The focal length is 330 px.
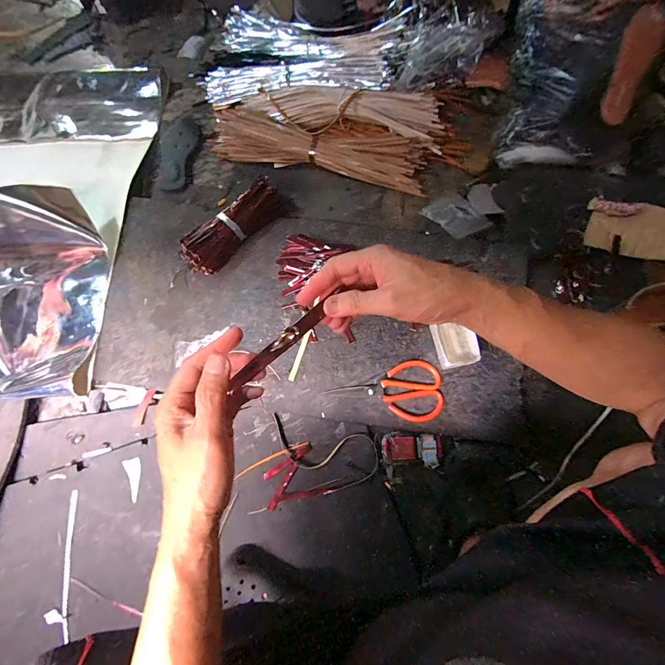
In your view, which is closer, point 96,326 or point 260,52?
point 96,326

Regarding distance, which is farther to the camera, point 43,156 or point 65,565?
point 43,156

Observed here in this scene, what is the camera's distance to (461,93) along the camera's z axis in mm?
872

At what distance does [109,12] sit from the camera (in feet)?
3.547

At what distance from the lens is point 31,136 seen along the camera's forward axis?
0.894 metres

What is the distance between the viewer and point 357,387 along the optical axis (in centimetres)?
65.5

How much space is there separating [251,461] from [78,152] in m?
0.920

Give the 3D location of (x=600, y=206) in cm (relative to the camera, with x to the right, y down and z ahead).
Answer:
(61.6, -29.0, 76.8)

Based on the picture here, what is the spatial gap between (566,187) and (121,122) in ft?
3.789

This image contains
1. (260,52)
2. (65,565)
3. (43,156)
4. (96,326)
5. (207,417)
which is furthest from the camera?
(260,52)

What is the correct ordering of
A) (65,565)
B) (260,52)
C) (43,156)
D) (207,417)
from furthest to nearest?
1. (260,52)
2. (43,156)
3. (65,565)
4. (207,417)

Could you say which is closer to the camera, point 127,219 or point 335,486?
point 335,486

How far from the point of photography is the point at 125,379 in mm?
687

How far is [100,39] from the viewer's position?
1096mm

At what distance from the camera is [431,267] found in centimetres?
28.4

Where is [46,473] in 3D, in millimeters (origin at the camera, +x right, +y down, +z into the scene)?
(-554, 273, 648)

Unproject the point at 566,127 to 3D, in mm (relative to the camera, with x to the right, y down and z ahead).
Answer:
(538, -471, 766)

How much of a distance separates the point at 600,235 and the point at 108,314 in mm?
1164

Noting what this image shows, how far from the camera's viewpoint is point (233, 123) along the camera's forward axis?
2.712ft

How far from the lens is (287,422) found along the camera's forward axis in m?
0.654

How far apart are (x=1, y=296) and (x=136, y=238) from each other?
0.350 metres

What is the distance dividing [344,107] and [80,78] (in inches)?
31.77

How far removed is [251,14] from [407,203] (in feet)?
2.652
